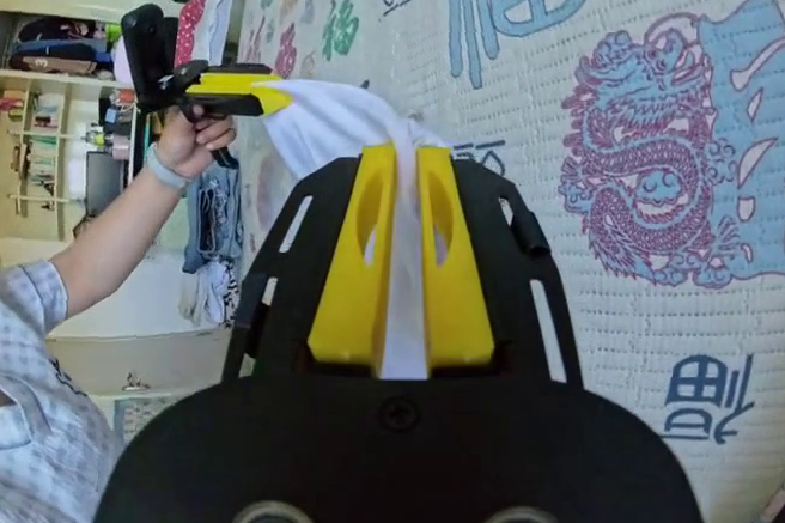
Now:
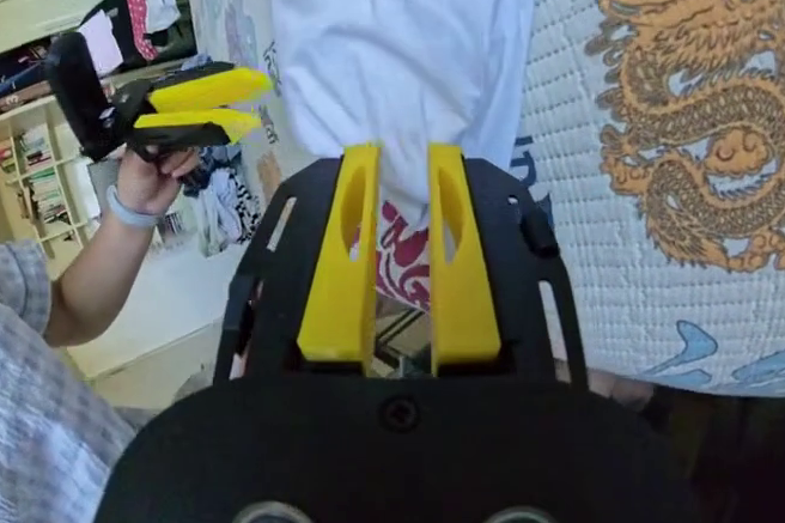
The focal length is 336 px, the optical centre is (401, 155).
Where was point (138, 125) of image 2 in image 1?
moved
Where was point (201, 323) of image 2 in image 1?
[141, 334]
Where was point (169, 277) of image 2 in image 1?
[126, 282]
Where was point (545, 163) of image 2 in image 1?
hidden
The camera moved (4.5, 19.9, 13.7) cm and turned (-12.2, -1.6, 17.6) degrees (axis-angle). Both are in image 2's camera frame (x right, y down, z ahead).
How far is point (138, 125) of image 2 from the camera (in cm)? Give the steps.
In image 1: it moved, so can't triangulate
Depth ~ 21.7 cm
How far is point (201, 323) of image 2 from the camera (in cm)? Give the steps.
In image 1: (141, 334)
Lens distortion: too large to triangulate
Depth ~ 237.4 cm
